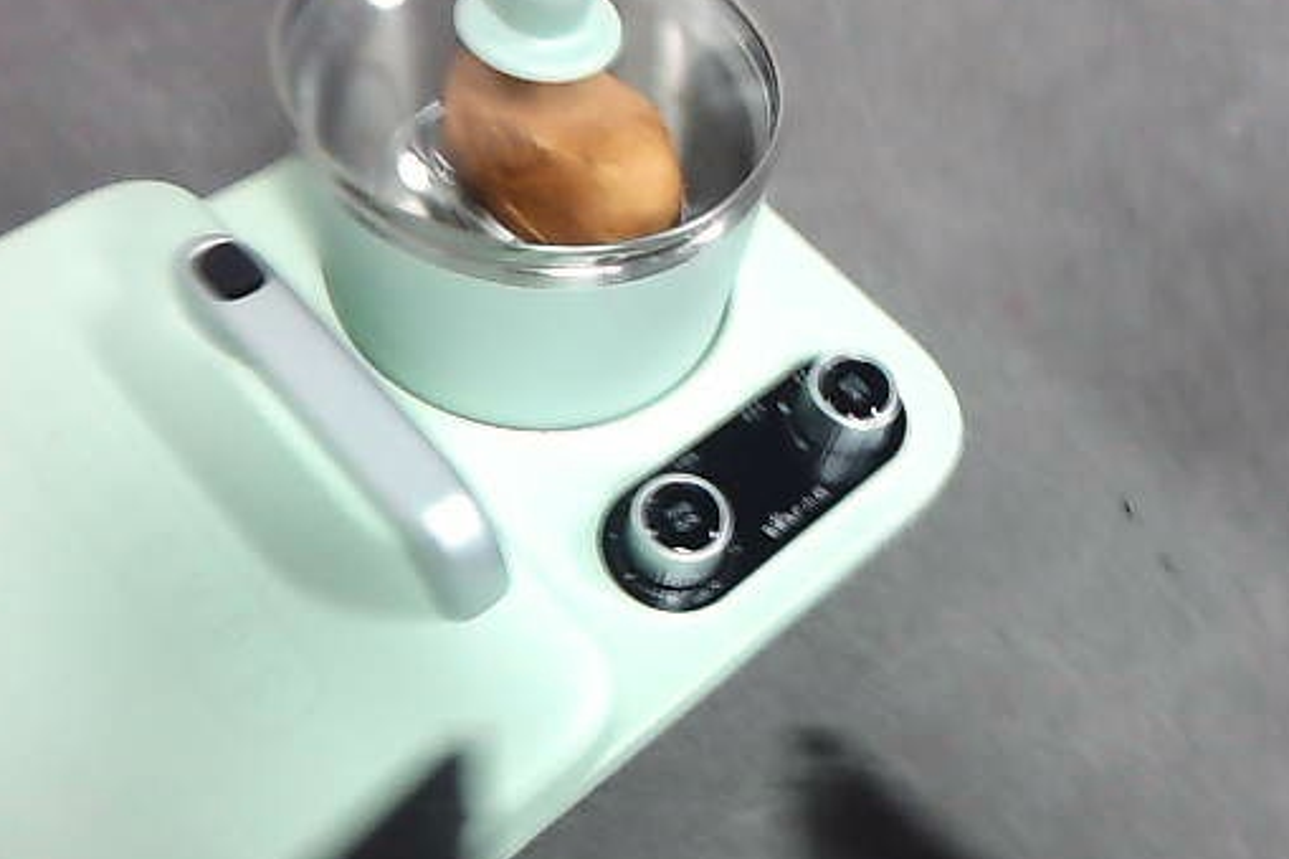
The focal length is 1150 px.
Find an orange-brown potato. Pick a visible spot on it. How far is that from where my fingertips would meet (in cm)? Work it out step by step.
Where the fingertips would meet: at (646, 768), depth ≈ 12.3 cm
Orange-brown potato: at (571, 160), depth ≈ 36.5 cm
Forward = object depth − fingertip depth = 36.5 − 12.3 = 24.2 cm
Right of the fingertips ≈ -2.2 cm
Down from the fingertips ≈ -13.5 cm
Total distance = √(forward² + right² + down²) = √(24.2² + (-2.2)² + (-13.5)²) = 27.8 cm
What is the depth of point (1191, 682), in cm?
45.2
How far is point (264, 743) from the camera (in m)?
0.313
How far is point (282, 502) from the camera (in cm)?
34.6
